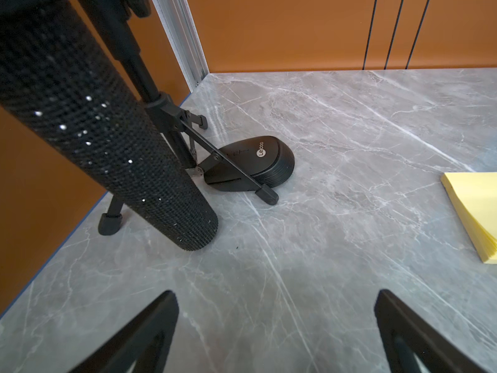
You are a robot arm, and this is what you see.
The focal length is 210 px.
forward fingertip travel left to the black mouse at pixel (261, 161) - 12.7 cm
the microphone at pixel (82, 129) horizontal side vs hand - left
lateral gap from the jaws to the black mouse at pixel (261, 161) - left: 1.6 cm
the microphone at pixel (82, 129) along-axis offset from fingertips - 2.1 cm
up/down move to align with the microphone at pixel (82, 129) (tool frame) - up: 6.8 cm
